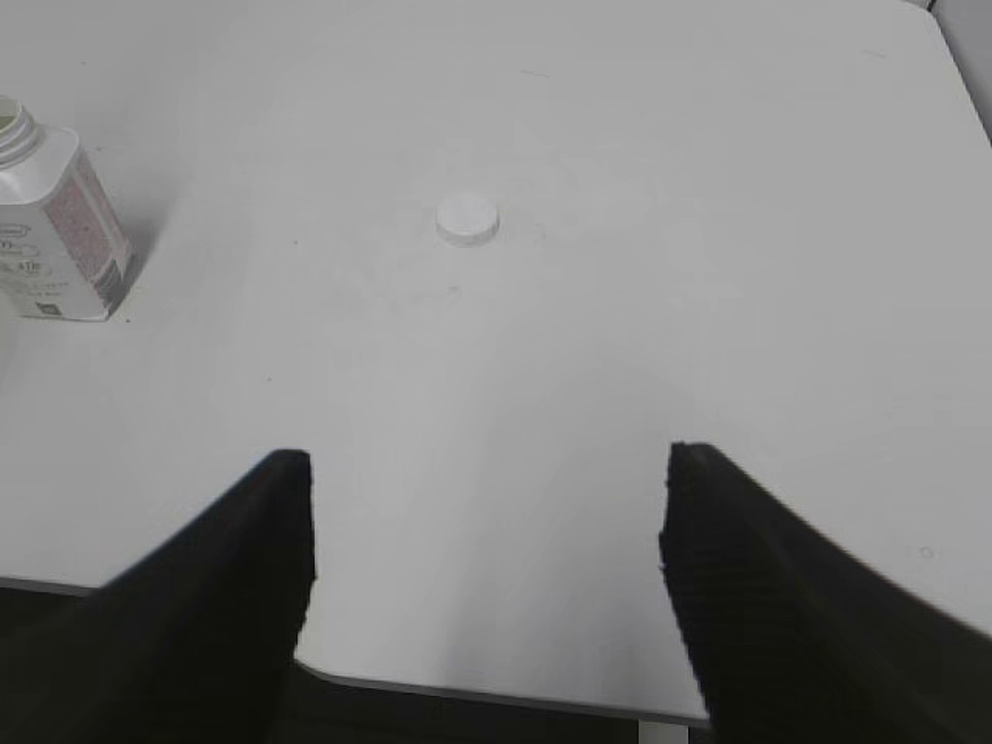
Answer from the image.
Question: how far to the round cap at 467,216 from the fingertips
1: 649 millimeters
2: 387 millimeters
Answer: 2

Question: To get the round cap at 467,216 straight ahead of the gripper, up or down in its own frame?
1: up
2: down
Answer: 2

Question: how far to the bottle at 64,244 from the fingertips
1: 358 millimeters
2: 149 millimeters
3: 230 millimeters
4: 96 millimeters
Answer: 1

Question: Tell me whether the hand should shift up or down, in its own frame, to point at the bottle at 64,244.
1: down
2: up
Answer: 1

